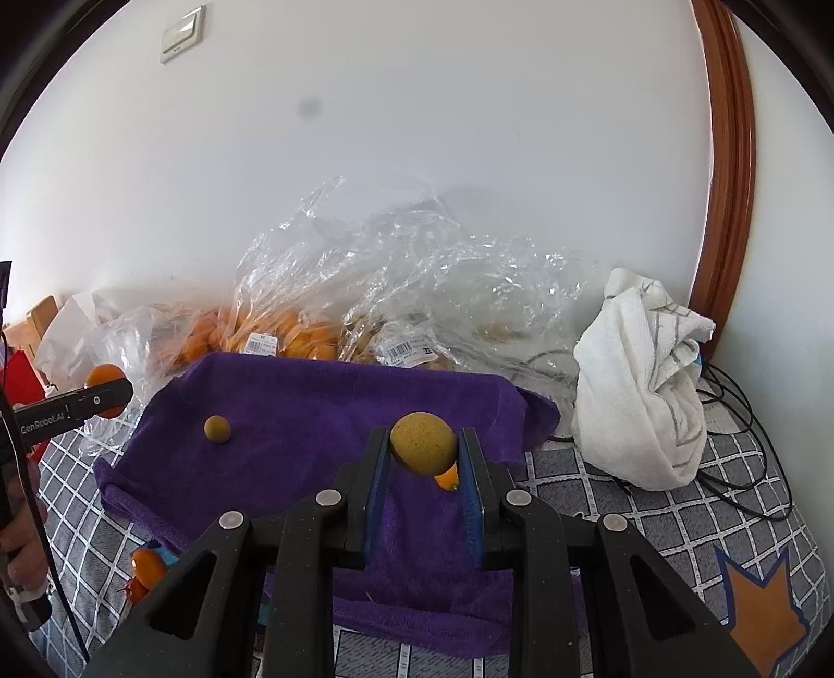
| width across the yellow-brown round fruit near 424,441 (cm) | 2 |
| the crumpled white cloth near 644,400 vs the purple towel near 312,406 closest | crumpled white cloth |
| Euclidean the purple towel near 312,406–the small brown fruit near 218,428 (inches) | 4 |
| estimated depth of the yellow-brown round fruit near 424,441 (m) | 0.11 |
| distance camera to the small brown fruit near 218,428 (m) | 0.24 |
